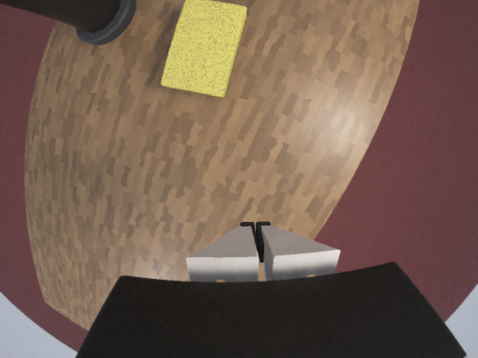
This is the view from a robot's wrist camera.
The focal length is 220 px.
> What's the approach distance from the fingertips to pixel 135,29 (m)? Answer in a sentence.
Along the tool axis, pixel 135,29 sits beyond the tool tip by 0.139 m.
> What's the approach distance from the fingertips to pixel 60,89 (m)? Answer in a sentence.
Along the tool axis, pixel 60,89 sits beyond the tool tip by 0.142 m.
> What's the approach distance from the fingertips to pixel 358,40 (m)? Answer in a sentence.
Along the tool axis, pixel 358,40 sits beyond the tool tip by 0.132 m.
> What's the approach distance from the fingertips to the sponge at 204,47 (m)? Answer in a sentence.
Along the tool axis, the sponge at 204,47 sits beyond the tool tip by 0.101 m.
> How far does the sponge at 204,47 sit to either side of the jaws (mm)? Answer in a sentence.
The lateral shift required before the jaws line up with the sponge at 204,47 is 41 mm left.
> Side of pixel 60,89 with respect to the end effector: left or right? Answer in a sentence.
To line up with pixel 60,89, the gripper must shift left.
